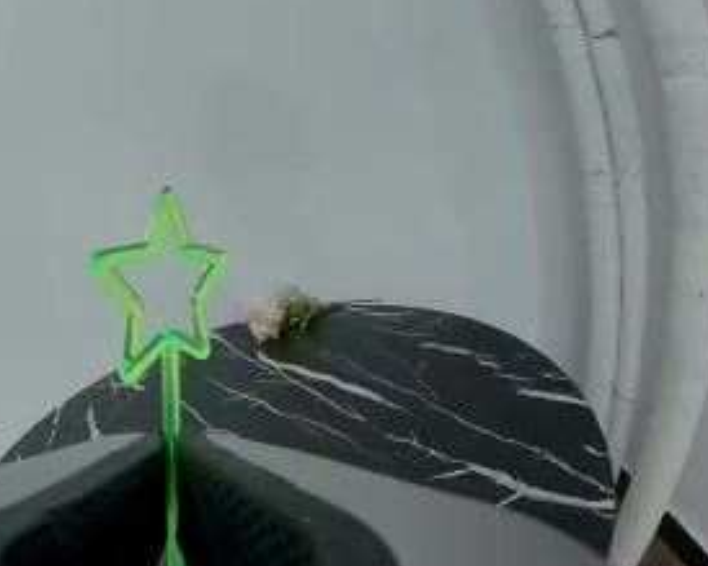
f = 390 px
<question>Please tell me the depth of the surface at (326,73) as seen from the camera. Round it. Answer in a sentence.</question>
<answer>Its depth is about 82 cm.</answer>
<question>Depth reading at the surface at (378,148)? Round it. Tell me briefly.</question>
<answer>Maybe 89 cm.</answer>
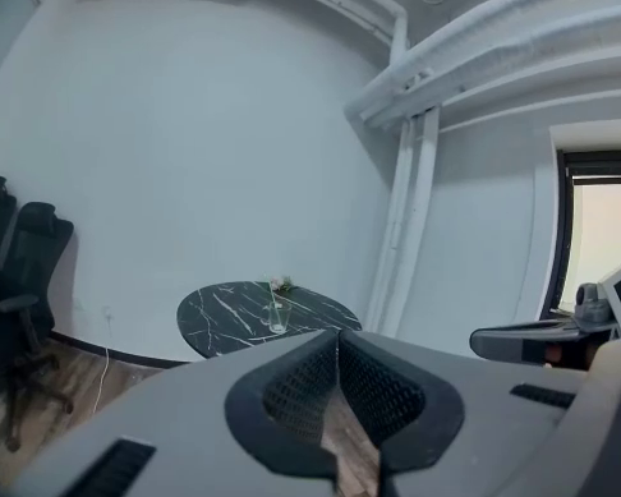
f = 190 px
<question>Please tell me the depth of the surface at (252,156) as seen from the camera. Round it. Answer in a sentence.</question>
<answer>Its depth is about 115 cm.</answer>
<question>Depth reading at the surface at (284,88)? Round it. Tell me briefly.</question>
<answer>Maybe 112 cm.</answer>
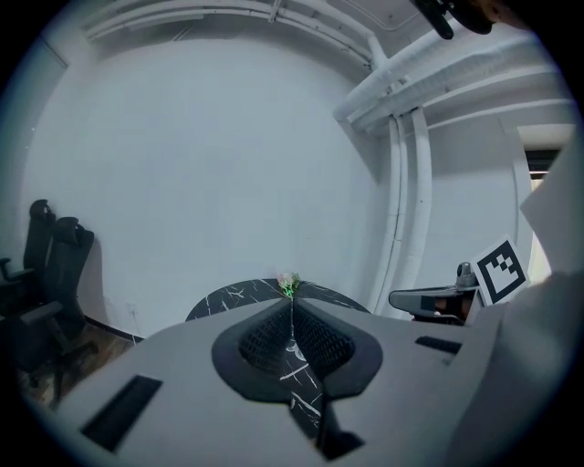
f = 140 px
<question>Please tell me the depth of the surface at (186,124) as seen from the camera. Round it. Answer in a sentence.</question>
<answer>Its depth is about 60 cm.</answer>
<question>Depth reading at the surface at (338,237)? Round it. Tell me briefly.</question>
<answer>Maybe 107 cm.</answer>
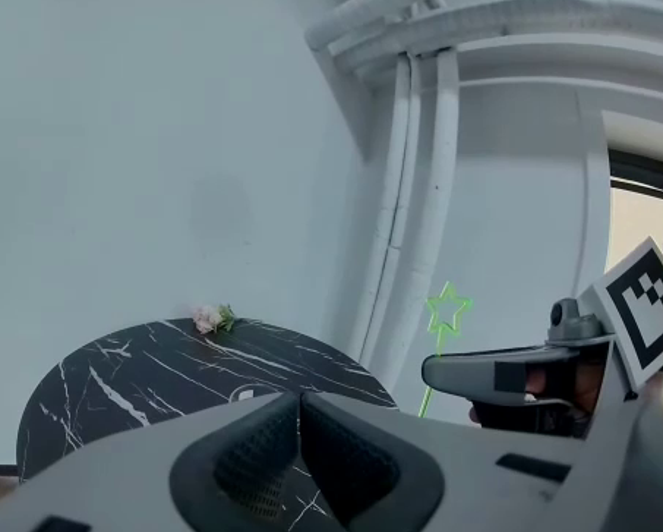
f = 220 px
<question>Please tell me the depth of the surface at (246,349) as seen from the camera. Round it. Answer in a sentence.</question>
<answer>Its depth is about 61 cm.</answer>
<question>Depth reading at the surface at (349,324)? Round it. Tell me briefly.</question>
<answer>Maybe 129 cm.</answer>
